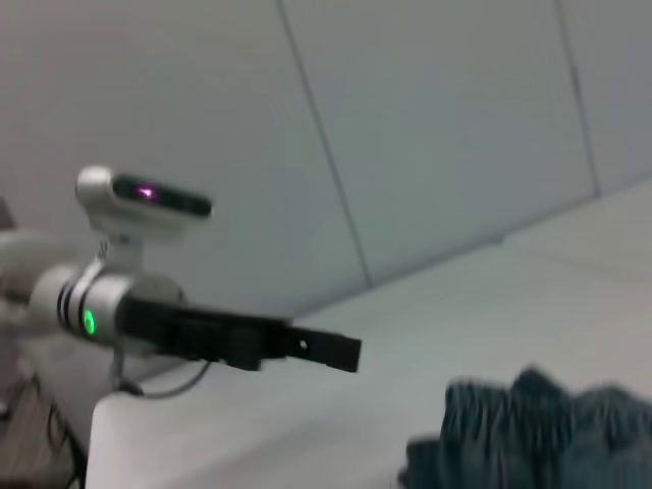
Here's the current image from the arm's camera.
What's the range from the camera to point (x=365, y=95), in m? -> 0.817 m
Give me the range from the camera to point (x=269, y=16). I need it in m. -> 0.763 m
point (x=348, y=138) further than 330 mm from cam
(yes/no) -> yes
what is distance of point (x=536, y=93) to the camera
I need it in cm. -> 88.0 cm
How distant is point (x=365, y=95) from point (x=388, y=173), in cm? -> 11.1 cm
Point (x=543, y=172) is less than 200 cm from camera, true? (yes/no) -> yes
